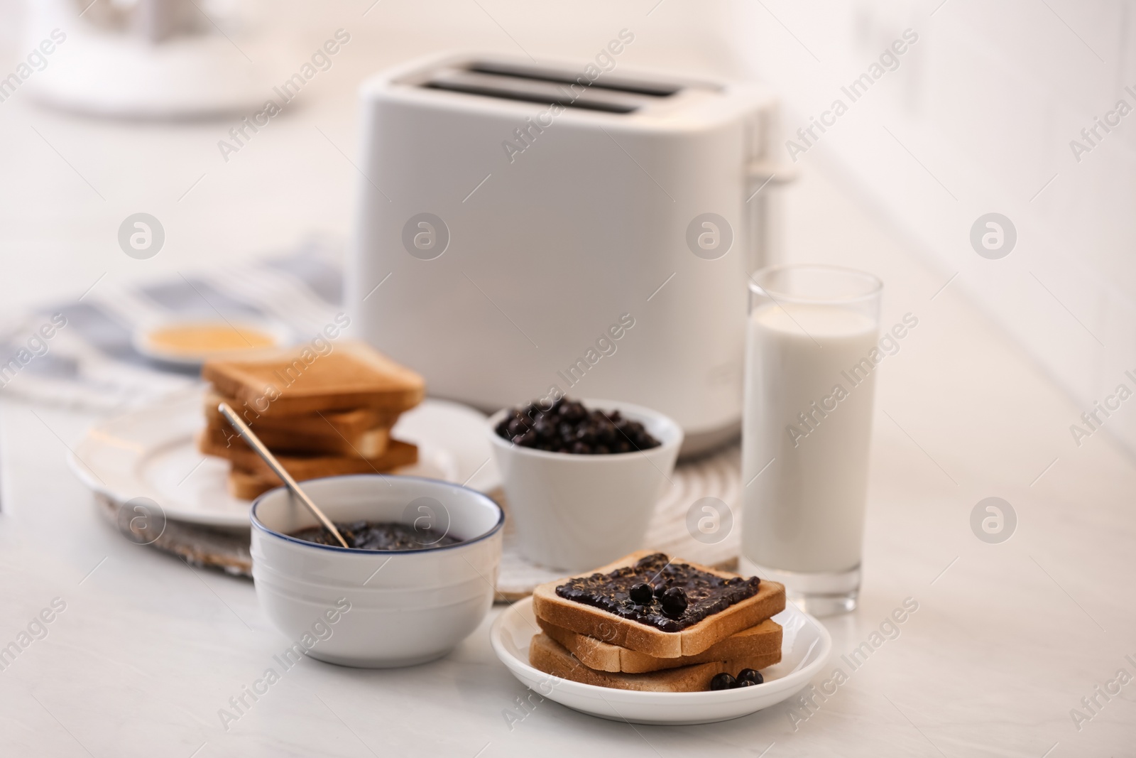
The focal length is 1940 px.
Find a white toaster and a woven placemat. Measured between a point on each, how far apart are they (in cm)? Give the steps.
White toaster: pixel (562, 231), depth: about 106.7 cm
Woven placemat: pixel (518, 567), depth: about 95.8 cm
Offset in the image plane: about 17.6 cm
Depth offset = 106.7 - 95.8 = 10.9 cm
Total distance = sqrt(offset in the image plane^2 + depth offset^2) = sqrt(17.6^2 + 10.9^2) = 20.7 cm
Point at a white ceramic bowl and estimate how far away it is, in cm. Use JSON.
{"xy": [376, 581], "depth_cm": 83.9}
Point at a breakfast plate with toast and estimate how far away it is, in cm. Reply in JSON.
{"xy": [295, 425], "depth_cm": 99.5}
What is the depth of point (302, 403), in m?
0.988
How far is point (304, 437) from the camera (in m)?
1.000
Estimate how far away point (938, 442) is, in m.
1.127
